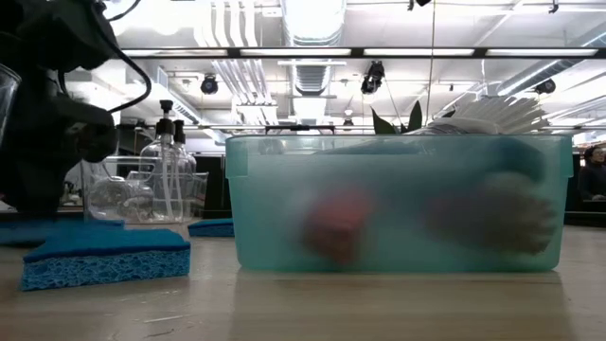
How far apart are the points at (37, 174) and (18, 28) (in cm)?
13.9
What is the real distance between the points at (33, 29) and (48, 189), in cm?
15.0
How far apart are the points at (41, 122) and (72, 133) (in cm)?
3.7
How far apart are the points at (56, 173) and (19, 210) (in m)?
0.044
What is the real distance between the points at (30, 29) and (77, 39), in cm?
4.3
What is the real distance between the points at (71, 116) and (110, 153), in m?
0.121
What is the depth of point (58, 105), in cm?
25.6
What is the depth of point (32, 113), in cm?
26.0
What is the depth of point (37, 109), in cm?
25.7
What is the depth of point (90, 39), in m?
0.296
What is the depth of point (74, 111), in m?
0.266
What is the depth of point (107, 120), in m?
0.292
